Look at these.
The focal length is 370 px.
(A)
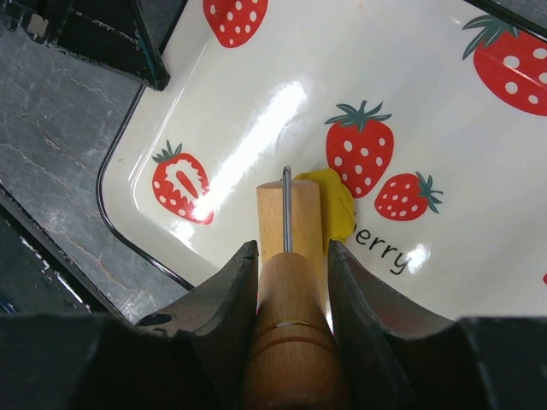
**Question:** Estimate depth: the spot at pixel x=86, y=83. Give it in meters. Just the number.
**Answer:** 0.309

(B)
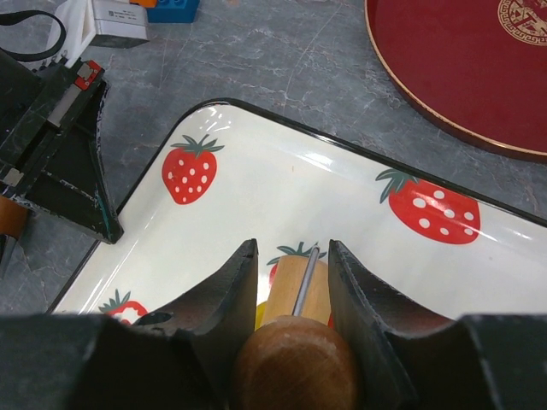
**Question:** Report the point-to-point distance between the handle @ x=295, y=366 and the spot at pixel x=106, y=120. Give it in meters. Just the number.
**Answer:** 0.344

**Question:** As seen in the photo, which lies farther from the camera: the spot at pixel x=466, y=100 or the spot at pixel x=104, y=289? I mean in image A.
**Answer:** spot at pixel x=104, y=289

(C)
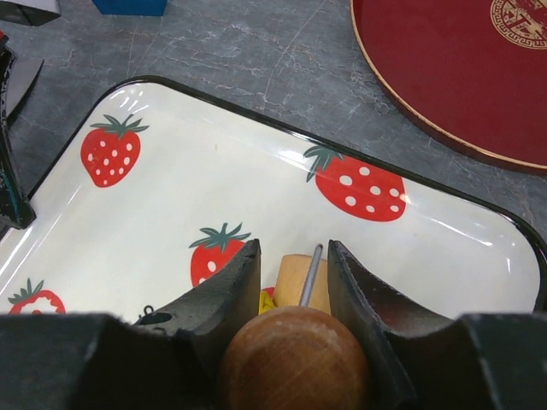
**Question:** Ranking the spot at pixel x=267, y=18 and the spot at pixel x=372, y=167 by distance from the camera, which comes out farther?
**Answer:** spot at pixel x=267, y=18

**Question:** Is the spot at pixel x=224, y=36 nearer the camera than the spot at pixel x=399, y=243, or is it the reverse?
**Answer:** spot at pixel x=399, y=243

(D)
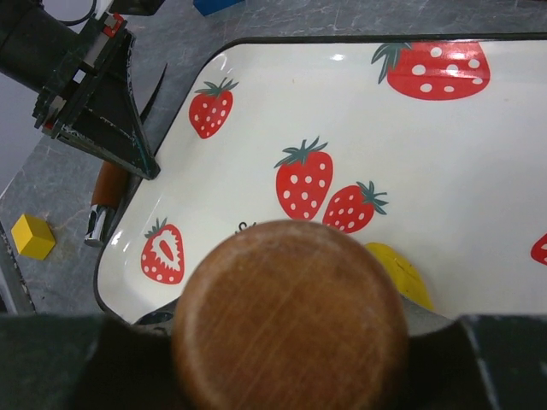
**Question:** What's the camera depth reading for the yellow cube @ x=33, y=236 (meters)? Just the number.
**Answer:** 0.402

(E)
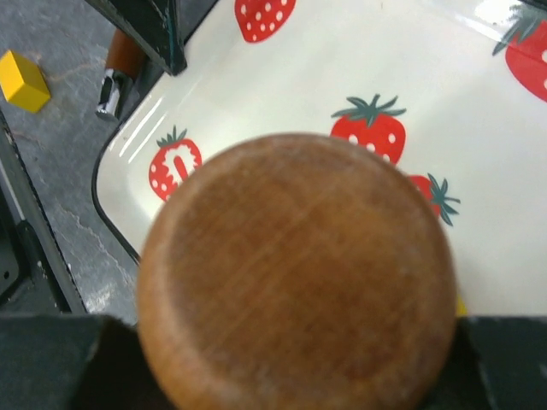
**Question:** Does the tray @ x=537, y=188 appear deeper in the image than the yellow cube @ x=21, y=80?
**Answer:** No.

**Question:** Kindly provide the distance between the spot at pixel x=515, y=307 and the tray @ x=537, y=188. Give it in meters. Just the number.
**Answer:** 0.062

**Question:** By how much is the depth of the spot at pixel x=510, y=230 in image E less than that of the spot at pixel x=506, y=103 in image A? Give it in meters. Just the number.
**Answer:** 0.042

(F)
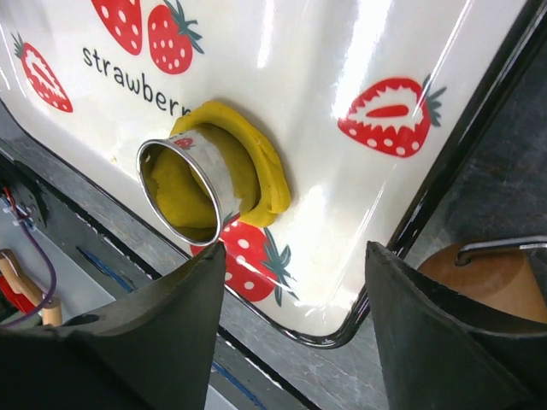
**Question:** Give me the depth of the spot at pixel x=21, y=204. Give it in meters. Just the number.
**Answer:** 0.499

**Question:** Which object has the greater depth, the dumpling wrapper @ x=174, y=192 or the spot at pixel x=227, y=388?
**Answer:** spot at pixel x=227, y=388

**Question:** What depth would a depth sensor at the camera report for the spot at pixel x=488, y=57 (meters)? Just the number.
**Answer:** 0.107

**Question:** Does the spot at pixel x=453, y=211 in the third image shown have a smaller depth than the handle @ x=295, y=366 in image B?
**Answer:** No.

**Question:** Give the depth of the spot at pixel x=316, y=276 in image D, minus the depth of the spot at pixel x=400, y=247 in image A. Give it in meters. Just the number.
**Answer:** -0.189

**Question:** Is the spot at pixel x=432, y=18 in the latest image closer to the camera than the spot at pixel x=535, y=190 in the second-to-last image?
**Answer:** Yes.

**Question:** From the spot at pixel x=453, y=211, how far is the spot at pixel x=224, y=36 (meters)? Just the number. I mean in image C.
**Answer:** 0.244

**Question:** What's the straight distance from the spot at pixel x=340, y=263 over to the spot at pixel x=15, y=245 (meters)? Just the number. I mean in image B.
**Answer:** 0.327

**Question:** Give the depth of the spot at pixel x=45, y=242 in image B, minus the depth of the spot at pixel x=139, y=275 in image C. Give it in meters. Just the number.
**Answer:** 0.060

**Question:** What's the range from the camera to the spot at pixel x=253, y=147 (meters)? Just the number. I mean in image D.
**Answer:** 0.302

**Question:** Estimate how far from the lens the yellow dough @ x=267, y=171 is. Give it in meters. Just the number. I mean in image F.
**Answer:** 0.179

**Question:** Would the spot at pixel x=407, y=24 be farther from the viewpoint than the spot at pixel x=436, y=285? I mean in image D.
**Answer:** Yes.

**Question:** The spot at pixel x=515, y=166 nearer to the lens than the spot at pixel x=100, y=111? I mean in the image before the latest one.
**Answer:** Yes.

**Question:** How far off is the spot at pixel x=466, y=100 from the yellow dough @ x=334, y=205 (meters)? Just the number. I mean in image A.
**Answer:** 0.108

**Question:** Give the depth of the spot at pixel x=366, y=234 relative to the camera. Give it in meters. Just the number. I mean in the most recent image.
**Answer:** 0.171

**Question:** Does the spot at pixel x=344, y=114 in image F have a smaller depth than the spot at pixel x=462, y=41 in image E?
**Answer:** Yes.

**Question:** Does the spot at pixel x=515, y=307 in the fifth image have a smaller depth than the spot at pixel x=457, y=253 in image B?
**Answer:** Yes.

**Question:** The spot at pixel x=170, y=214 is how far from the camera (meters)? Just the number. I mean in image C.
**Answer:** 0.280

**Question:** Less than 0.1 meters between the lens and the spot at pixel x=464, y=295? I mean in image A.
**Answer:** No.

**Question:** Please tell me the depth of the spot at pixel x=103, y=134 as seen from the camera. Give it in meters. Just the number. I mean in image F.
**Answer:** 0.281

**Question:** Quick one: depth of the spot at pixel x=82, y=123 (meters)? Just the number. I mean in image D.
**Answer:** 0.297

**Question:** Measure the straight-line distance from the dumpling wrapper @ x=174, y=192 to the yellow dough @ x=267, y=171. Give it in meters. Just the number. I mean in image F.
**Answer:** 0.062

